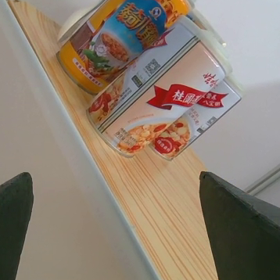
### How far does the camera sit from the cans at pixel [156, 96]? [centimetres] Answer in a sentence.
The cans at pixel [156, 96] sits 25.3 cm from the camera.

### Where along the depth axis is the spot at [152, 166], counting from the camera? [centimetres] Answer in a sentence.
Relative to the camera, the spot at [152, 166] sits at a depth of 31.8 cm.

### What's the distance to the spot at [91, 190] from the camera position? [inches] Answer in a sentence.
The z-distance from the camera to the spot at [91, 190] is 7.2 in.

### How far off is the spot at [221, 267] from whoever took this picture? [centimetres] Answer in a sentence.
In camera coordinates, the spot at [221, 267] has a depth of 12.0 cm.

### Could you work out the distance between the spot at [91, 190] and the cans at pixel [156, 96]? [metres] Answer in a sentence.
The spot at [91, 190] and the cans at pixel [156, 96] are 0.105 m apart.

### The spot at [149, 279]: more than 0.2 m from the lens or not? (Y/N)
N

